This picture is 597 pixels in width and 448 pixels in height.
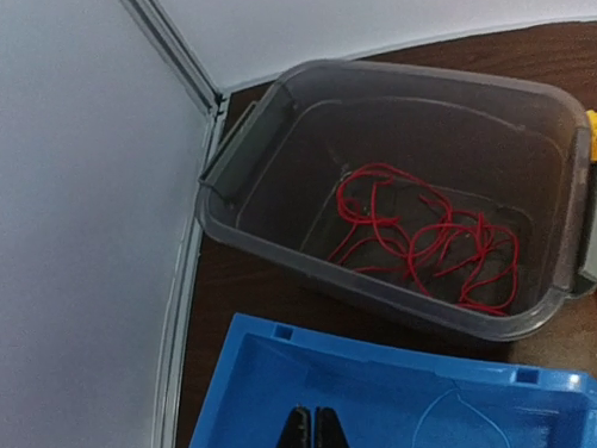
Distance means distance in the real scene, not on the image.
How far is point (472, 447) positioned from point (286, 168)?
0.887ft

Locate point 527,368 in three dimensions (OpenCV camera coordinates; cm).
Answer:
(11.2, 7.1, 16.6)

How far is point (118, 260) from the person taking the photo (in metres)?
0.39

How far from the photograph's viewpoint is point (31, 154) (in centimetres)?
29.9

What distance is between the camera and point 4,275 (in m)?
0.26

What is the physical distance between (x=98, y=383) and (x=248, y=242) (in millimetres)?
225

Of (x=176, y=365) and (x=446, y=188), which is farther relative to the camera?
(x=176, y=365)

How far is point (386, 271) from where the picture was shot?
1.123 feet

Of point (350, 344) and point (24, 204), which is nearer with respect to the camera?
point (350, 344)

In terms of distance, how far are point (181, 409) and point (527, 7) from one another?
0.64m

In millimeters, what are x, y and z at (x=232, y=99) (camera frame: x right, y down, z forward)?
(-96, -182, 564)

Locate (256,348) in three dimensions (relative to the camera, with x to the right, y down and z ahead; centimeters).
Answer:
(-2.7, 7.9, 24.7)

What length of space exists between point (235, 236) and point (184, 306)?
8.54 inches

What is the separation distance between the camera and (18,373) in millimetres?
249

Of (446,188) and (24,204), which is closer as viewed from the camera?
(24,204)

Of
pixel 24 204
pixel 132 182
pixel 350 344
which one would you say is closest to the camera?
pixel 350 344

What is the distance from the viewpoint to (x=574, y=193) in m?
0.18

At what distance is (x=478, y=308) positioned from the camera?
28.9cm

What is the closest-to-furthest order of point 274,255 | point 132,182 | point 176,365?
1. point 274,255
2. point 176,365
3. point 132,182

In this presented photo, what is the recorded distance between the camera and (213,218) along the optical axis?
269mm

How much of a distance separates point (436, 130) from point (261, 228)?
0.16m

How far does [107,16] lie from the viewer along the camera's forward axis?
1.341ft

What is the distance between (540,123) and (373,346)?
18.5 centimetres
